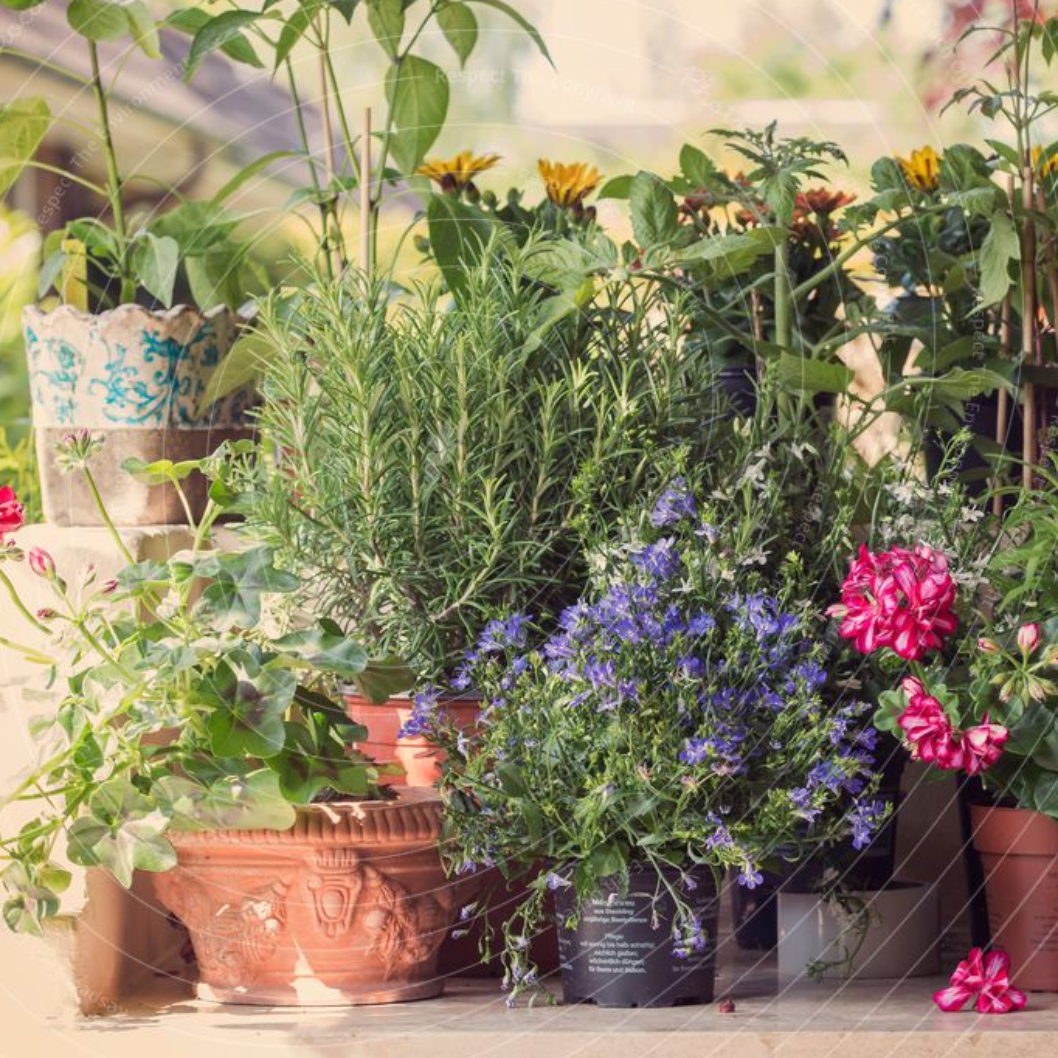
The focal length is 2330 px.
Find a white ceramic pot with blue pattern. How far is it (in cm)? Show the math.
Position in the image: (127, 402)
Edges: (78, 525), (171, 307)
Apparent span = sqrt((171 - 78)**2 + (525 - 307)**2) = 237 px
True span ~ 17.4 cm
Depth = focal length * true span / apparent span = 2330 * 17.4 / 237 = 171.1 cm
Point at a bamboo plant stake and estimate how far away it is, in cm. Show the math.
Position in the image: (1029, 321)
Edges: (1029, 154), (1029, 489)
Apparent span = 489 - 154 = 335 px
True span ~ 25.3 cm
Depth = focal length * true span / apparent span = 2330 * 25.3 / 335 = 176.0 cm
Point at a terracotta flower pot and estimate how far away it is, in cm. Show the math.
Position in the image: (318, 906)
Edges: (169, 909), (455, 891)
Apparent span = sqrt((455 - 169)**2 + (909 - 891)**2) = 287 px
True span ~ 19.8 cm
Depth = focal length * true span / apparent span = 2330 * 19.8 / 287 = 160.7 cm
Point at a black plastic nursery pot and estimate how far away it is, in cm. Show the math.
Position in the image: (636, 945)
Edges: (559, 961), (717, 930)
Apparent span = sqrt((717 - 559)**2 + (961 - 930)**2) = 161 px
True span ~ 10.8 cm
Depth = focal length * true span / apparent span = 2330 * 10.8 / 161 = 156.3 cm
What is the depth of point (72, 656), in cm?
165.1
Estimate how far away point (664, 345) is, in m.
1.68
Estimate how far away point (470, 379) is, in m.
1.63
